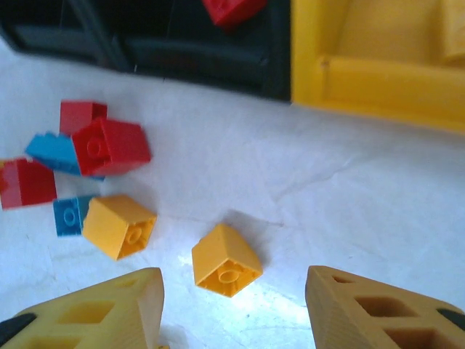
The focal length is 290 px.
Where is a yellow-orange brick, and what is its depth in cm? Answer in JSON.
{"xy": [226, 260], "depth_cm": 16.7}
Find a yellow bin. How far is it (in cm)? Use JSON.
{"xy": [378, 81], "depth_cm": 12.1}
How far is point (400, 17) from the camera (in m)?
0.150
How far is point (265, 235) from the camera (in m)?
0.189
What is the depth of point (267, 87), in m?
0.150
